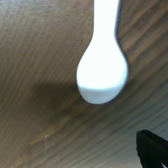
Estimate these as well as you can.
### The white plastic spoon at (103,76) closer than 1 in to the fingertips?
no

